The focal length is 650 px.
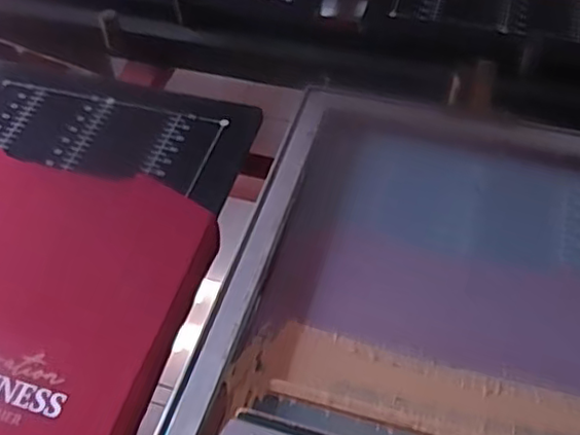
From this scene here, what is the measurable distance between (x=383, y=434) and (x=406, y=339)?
10.2 centimetres

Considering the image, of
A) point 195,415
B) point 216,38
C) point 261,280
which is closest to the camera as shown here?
point 195,415

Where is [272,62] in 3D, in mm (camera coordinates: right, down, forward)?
(-27, -231, 975)

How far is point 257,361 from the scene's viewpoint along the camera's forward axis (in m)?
0.624

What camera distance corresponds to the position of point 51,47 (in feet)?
6.310

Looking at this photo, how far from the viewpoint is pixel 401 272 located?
2.279 feet

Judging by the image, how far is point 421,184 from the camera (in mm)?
747

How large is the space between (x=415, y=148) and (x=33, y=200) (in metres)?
0.447

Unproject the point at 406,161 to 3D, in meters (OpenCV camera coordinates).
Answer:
(0.137, -0.065, 0.764)

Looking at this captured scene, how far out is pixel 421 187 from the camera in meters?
0.745

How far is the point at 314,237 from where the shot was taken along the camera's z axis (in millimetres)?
717

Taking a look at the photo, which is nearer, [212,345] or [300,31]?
[212,345]

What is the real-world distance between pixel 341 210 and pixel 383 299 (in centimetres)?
11.9

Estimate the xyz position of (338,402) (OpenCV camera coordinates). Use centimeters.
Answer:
(4.5, 16.9, 59.6)

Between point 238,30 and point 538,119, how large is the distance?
0.444 meters

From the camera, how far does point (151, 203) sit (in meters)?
0.724

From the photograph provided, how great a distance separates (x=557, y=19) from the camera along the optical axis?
2.983ft

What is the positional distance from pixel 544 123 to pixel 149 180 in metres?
0.456

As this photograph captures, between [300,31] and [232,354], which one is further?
[300,31]

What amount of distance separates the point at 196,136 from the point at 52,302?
0.268 m

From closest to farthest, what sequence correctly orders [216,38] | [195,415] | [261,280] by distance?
[195,415] < [261,280] < [216,38]

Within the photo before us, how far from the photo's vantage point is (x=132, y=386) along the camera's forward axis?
613mm

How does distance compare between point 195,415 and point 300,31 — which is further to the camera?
point 300,31
